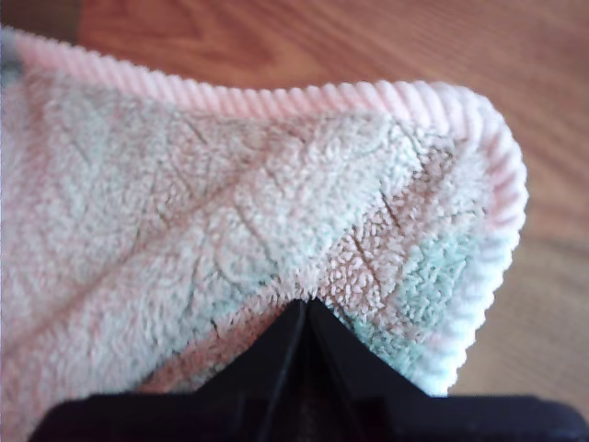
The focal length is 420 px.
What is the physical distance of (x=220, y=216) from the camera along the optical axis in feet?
0.435

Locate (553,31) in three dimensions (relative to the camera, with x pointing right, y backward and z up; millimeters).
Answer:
(86, -141, 65)

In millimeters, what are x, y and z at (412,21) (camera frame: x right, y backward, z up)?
(40, -151, 73)

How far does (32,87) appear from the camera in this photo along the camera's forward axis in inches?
6.29

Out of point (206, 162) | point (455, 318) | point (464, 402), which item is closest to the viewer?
point (464, 402)

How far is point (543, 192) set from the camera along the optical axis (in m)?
0.129

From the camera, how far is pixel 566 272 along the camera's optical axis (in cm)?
12.2

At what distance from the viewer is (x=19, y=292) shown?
0.452 ft

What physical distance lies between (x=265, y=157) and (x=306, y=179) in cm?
1.7

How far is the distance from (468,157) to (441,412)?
0.302 ft

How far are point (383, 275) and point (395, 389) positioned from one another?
0.150ft

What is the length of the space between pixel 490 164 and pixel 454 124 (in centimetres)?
1.7

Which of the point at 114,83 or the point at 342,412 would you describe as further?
the point at 114,83

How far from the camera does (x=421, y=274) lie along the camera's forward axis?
12.0cm

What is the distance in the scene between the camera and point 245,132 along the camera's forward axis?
0.144 meters

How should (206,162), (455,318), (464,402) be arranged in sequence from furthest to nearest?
(206,162) > (455,318) > (464,402)

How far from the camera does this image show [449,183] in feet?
0.412

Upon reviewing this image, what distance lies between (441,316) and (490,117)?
0.206 ft

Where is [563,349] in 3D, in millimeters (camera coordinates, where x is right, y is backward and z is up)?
(74, -118, -36)

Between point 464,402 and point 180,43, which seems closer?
point 464,402

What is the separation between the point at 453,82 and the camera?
0.468 feet

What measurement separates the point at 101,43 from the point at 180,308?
0.118 m
